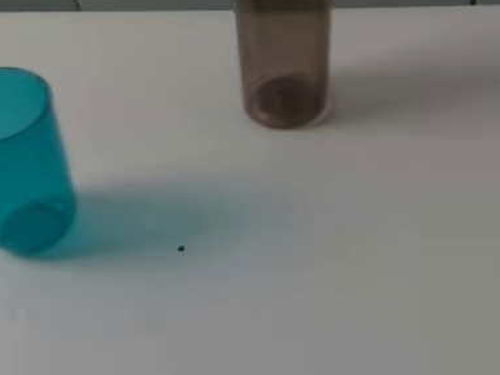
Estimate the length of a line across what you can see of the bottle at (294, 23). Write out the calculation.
Physical span ≈ 6.2 cm
Edge pixels: (238, 23), (330, 23)
Span in the image = 330 − 238 = 92 px
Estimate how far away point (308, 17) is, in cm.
52.5
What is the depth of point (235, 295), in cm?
48.3
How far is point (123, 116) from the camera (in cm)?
59.7
